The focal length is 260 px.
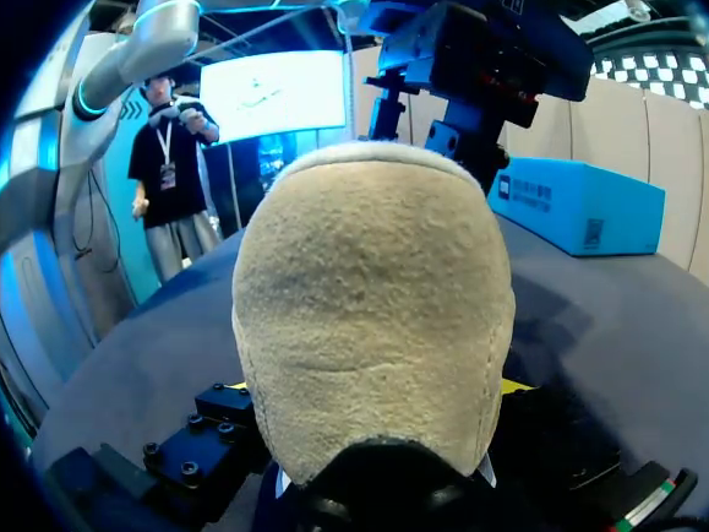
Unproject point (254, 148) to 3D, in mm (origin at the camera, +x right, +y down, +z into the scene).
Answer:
(-876, -995, 1927)

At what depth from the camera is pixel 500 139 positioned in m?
1.393

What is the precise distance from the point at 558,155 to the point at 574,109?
505 millimetres

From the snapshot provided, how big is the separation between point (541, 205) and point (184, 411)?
0.532 meters

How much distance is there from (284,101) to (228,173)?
2.139ft

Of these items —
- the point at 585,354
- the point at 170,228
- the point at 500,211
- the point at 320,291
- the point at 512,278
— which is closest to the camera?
the point at 320,291

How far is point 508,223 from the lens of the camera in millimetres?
454

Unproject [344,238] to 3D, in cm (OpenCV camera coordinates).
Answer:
(-0.2, -0.6, 5.2)

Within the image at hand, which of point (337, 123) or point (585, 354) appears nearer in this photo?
point (585, 354)

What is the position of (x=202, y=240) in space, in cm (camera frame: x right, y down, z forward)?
(-80.6, -14.0, 119.1)

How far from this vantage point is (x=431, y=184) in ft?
0.172

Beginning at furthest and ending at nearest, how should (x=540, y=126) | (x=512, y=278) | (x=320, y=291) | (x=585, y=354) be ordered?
(x=540, y=126), (x=512, y=278), (x=585, y=354), (x=320, y=291)

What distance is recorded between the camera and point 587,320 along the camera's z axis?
0.505 feet

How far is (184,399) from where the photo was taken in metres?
0.135

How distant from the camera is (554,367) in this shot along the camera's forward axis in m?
0.124

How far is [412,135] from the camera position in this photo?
1.634 meters

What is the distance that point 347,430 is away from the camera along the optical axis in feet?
0.155

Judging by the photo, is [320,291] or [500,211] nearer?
[320,291]

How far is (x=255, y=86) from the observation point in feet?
4.459

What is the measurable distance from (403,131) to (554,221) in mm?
1597

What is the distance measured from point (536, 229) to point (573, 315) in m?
0.272

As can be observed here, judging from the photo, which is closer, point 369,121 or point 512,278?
point 512,278

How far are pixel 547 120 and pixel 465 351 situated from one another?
2.209m
